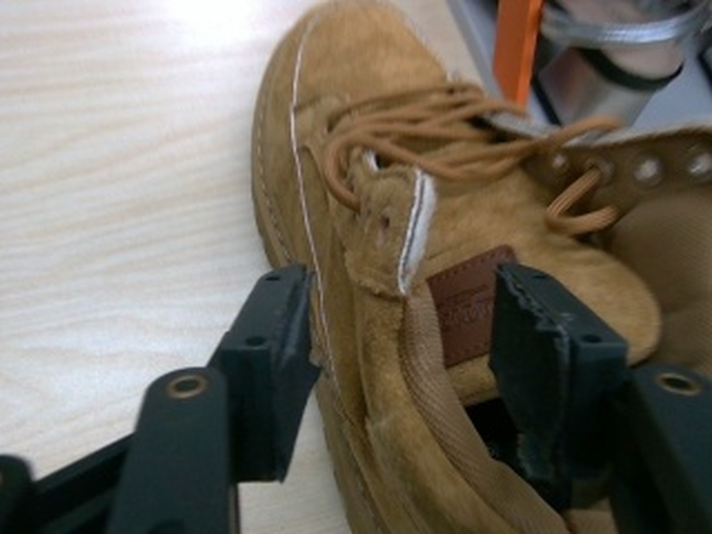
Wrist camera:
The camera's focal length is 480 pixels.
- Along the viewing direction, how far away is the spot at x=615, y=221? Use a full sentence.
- Measured from the camera, the spot at x=615, y=221 is 0.142 metres away.
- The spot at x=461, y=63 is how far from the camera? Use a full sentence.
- The spot at x=461, y=63 sits 0.313 metres from the camera.
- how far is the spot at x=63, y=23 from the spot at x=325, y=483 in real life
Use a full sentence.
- The 3D distance between the spot at x=325, y=483 and the spot at x=63, y=23 comes to 0.294 metres.
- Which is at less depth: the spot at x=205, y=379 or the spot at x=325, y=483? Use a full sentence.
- Looking at the spot at x=205, y=379 and the spot at x=325, y=483, what sits nearer the lens is the spot at x=205, y=379.
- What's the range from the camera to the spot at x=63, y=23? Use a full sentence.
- The camera is separated from the spot at x=63, y=23 by 0.283 metres.
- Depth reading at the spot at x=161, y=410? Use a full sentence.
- From the viewpoint of this photo, the spot at x=161, y=410 is 0.064 metres away.
